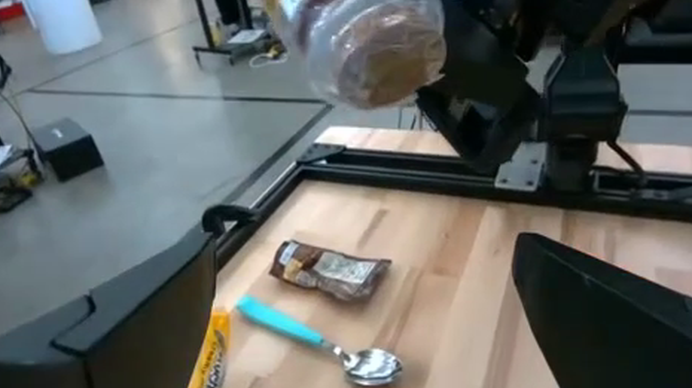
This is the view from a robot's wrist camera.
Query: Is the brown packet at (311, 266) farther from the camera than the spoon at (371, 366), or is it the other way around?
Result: the brown packet
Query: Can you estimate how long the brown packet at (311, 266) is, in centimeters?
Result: 11.7cm
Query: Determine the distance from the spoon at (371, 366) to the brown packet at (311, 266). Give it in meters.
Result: 0.146m
